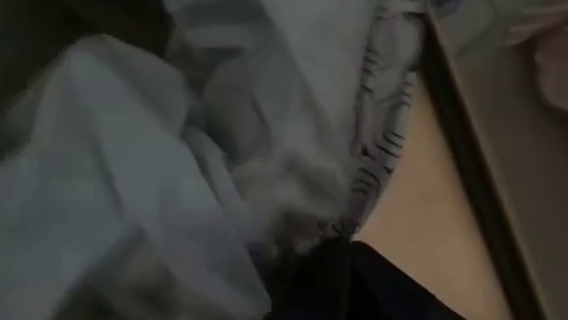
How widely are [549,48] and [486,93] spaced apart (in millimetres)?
164

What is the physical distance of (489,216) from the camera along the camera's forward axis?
0.357 metres

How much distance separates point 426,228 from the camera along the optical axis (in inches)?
14.24

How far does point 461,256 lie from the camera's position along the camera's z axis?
1.182 feet

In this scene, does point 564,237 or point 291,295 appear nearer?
point 291,295

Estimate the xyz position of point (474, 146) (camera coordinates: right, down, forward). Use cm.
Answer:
(15.3, -1.0, 35.9)

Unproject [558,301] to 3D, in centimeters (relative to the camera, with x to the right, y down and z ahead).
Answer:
(65.1, 33.4, 101.9)

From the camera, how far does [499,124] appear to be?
107.7 centimetres

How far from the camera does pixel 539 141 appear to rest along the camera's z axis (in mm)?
1066

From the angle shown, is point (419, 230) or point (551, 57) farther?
point (551, 57)

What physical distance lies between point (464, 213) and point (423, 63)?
0.129 meters

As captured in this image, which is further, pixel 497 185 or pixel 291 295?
pixel 497 185

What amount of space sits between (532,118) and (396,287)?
1164mm

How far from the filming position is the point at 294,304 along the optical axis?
7.1 centimetres

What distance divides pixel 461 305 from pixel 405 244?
6.8 cm

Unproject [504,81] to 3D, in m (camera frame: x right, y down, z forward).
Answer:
(0.542, -0.192, 1.098)

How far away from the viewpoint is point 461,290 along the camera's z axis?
14.06 inches

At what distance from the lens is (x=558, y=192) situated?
1.047 m

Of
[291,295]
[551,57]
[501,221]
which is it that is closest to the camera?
[291,295]

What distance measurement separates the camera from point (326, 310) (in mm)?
68

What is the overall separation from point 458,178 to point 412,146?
0.047m

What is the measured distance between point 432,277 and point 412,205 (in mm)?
61

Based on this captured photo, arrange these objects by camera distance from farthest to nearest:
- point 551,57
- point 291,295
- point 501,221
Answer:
1. point 551,57
2. point 501,221
3. point 291,295
